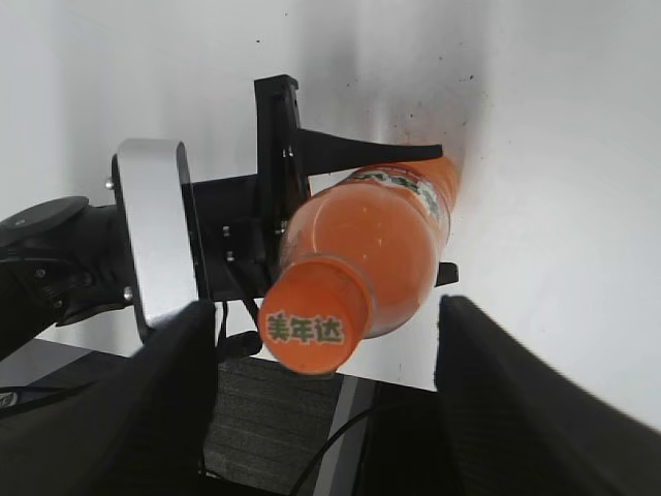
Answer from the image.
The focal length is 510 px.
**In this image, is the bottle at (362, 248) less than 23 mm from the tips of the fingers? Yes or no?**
no

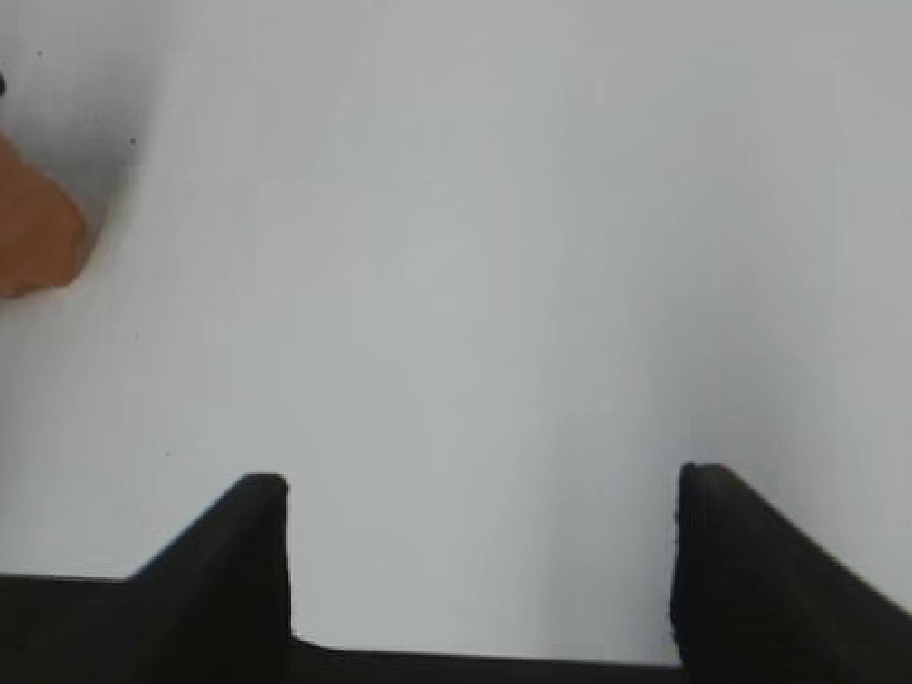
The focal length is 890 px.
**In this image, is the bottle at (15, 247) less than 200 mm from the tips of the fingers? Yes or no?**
no

